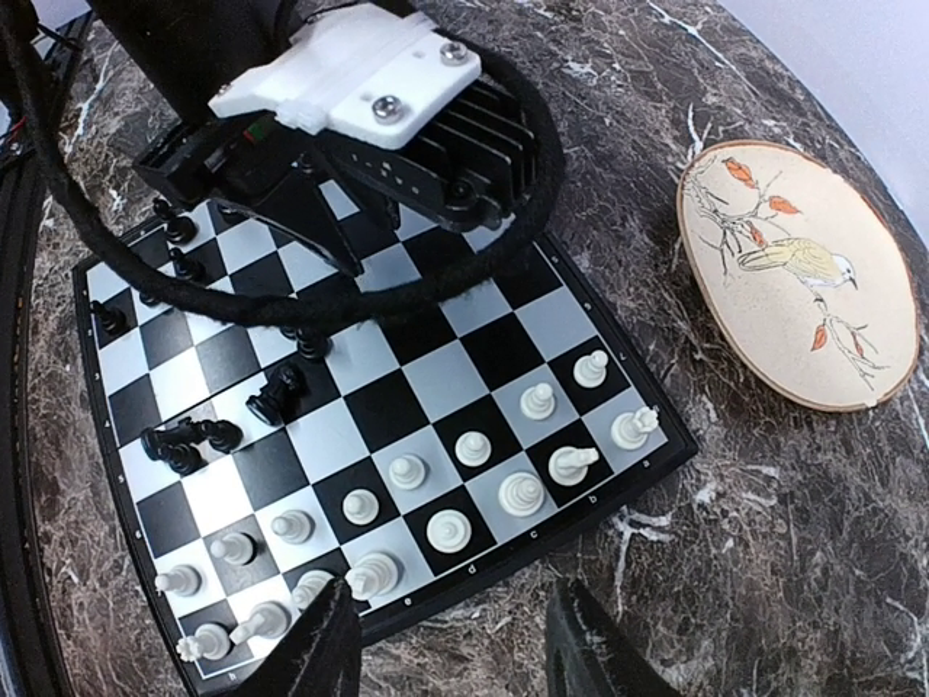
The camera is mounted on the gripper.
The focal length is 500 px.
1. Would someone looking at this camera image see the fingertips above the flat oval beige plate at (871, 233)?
no
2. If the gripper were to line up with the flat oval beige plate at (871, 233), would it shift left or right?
right
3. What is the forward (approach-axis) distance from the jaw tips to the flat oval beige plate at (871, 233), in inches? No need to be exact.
8in
